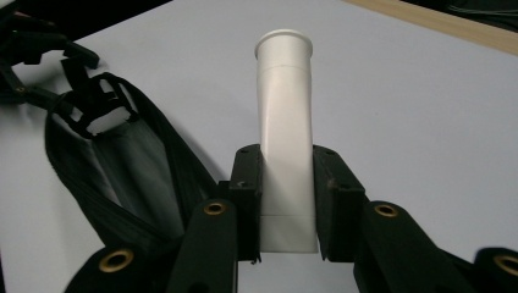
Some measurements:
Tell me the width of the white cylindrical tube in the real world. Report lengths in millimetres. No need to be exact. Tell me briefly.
I'd put it at 19mm.
